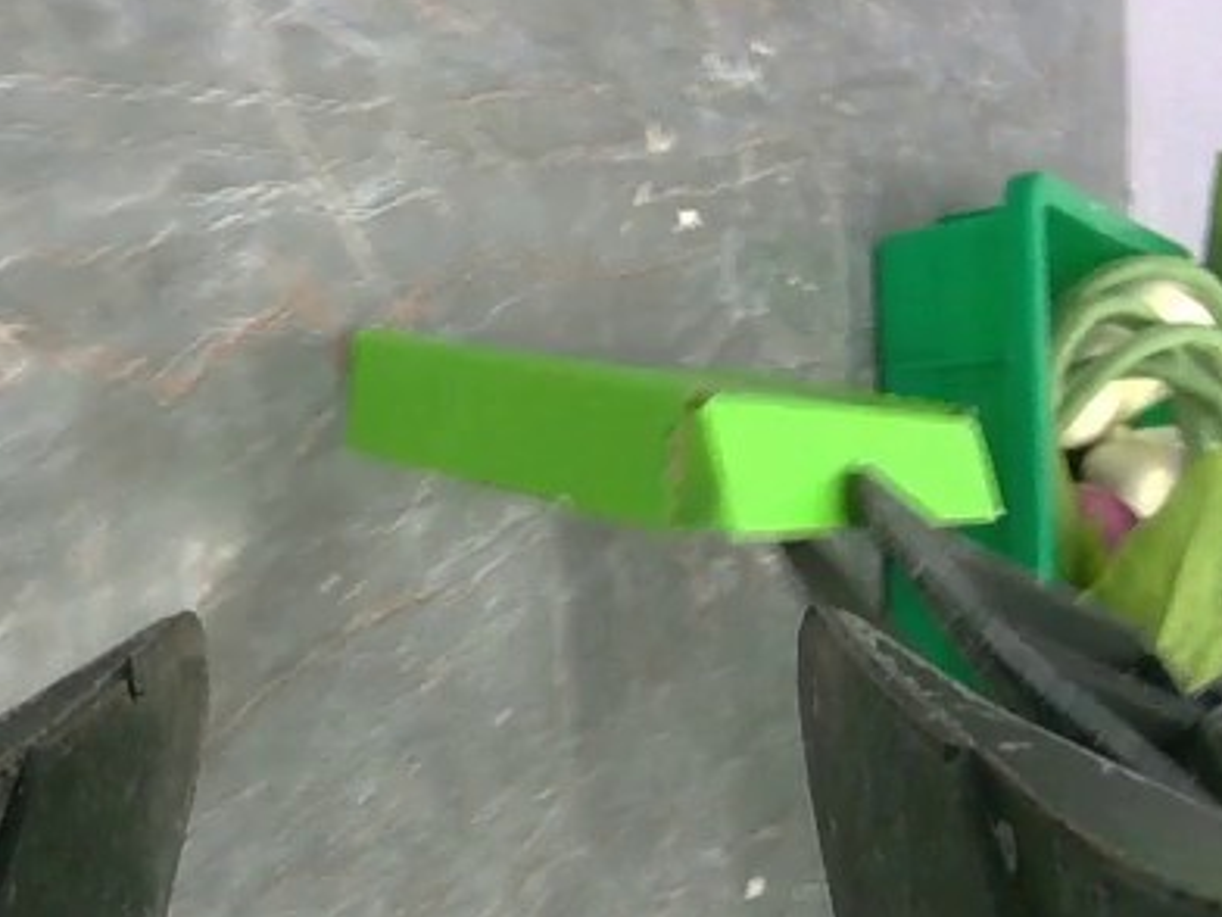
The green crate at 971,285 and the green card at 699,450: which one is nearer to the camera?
green card
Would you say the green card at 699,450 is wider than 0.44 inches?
yes
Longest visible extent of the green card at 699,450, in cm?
14.6
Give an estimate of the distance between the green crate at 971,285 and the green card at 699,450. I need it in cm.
26.1
